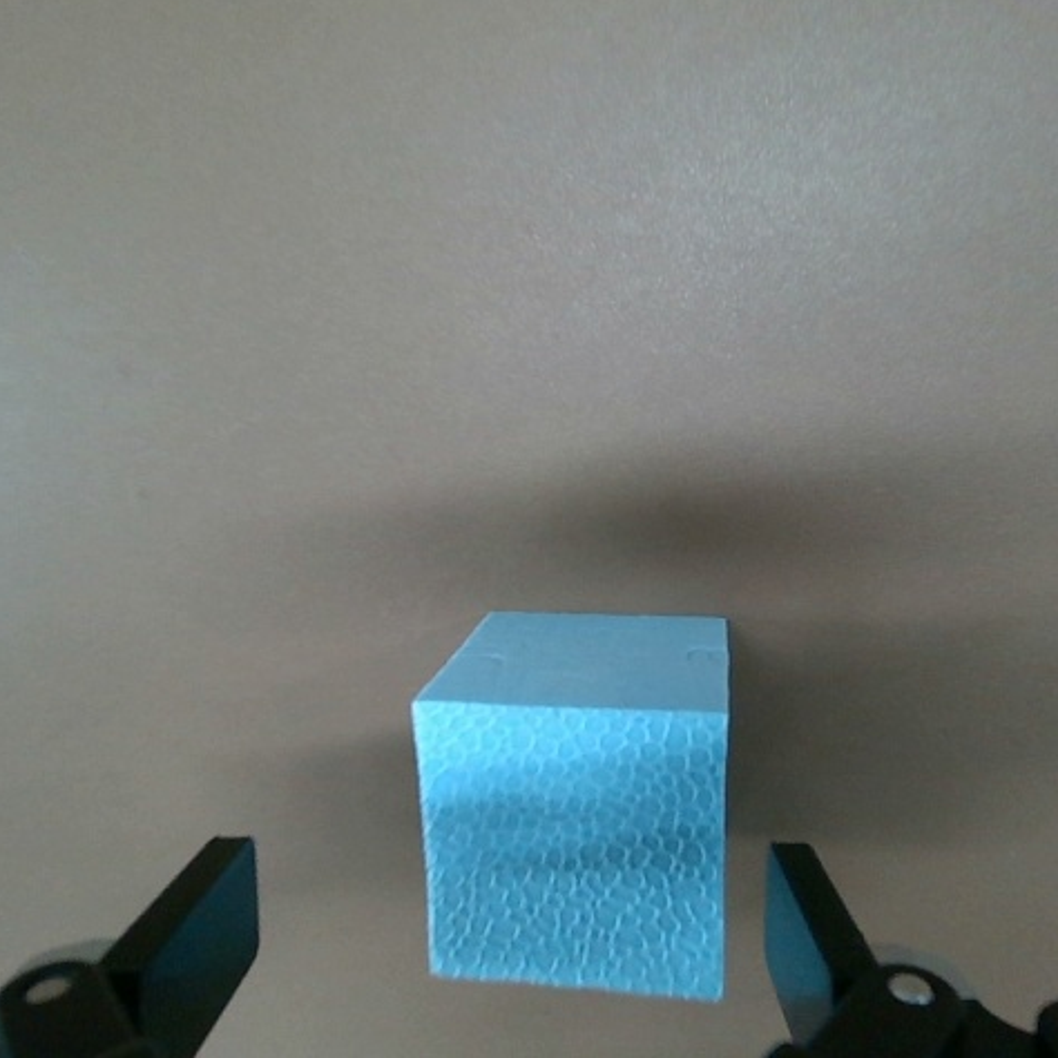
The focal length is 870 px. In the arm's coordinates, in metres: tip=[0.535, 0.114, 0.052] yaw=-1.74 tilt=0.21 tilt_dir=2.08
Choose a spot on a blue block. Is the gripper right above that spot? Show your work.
Blue block: at (574, 824)
Going straight down, the gripper lands at: (515, 859)
Error right in the image ~ 0.012 m
Error up in the image ~ 0.008 m
Image right, in the arm's axes = (cos(yaw), sin(yaw)) = (cos(-1.74), sin(-1.74)) = (-0.168, -0.986)
Image up, in the arm's axes = (-sin(yaw), cos(yaw)) = (0.986, -0.168)
Move = error right * image right + error up * image up = 0.012 * (-0.168, -0.986) + 0.008 * (0.986, -0.168) = (0.006, -0.013) m
Goal = tip + move = (0.535, 0.114) + (0.006, -0.013) = (0.541, 0.101) m
Length of the move = sqrt(0.006**2 + (-0.013)**2) = 0.014 m
Lined up (within 0.02 m)? 0.014 < 0.02, so yes
